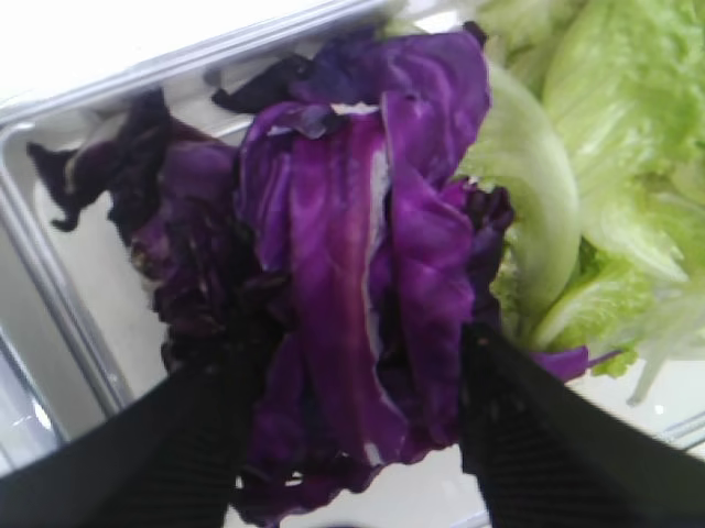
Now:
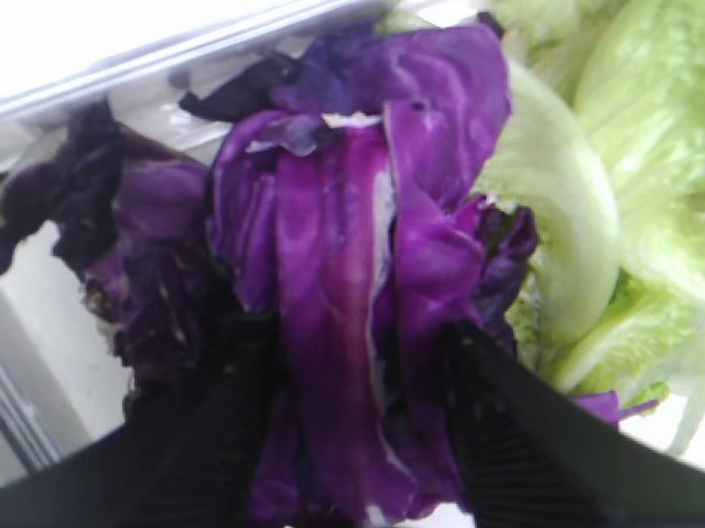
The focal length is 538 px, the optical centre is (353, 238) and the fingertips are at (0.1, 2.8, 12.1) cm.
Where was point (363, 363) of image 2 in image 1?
[359, 312]
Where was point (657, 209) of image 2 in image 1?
[614, 188]
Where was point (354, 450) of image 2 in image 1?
[351, 390]
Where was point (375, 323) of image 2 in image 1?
[371, 280]
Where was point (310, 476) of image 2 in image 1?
[316, 417]
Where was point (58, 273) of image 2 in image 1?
[110, 238]
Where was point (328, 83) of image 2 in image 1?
[337, 79]
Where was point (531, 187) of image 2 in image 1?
[507, 169]
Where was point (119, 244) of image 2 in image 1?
[162, 211]
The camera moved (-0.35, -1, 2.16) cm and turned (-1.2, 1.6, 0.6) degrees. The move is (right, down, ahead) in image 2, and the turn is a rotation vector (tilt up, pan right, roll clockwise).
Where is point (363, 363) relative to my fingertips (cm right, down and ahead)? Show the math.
In image 1: (359, 312)
Lens distortion: small
With the camera's turn undone = (359, 312) rotated by (1.2, -1.6, -0.6) degrees = (345, 301)
Disparity in y = 301 - 363 = -62 px
Pixels from centre = 301 - 238 = 63 px
Depth = (focal length * move down - pixels from centre * move ahead) / disparity = (538 * (-1) - 63 * 2.16) / (-62) = (-538 - 136.08) / (-62) = -674.08 / (-62) = 10.9 cm
Right of the camera = (x - centre x) * depth / focal length = (363 - 353) * 10.9 / 538 = 0.2 cm
Down from the camera = (y - centre y) * depth / focal length = (363 - 238) * 10.9 / 538 = 2.5 cm
From the fingertips = (right, down, depth) - fingertips = (0.2, 2.5, 10.9) - (0.1, 2.8, 12.1) = (0.1, -0.3, -1.2) cm
Would closing now pinch that exact spot? yes
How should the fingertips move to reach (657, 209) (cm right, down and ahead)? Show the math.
In image 1: (614, 188)
Lens distortion: small
With the camera's turn undone = (614, 188) rotated by (1.2, -1.6, -0.6) degrees = (596, 175)
Disparity in x = 596 - 657 = -61 px
Pixels from centre = 596 - 353 = 243 px
Depth = (focal length * move right - pixels from centre * move ahead) / disparity = (538 * (-0.35) - 243 * 2.16) / (-61) = (-188.3 - 524.88) / (-61) = -713.18 / (-61) = 11.7 cm
Right of the camera = (x - centre x) * depth / focal length = (657 - 353) * 11.7 / 538 = 6.6 cm
Down from the camera = (y - centre y) * depth / focal length = (209 - 238) * 11.7 / 538 = -0.6 cm
From the fingertips = (right, down, depth) - fingertips = (6.6, -0.6, 11.7) - (0.1, 2.8, 12.1) = (6.5, -3.4, -0.4) cm
Would closing now pinch that exact spot? no
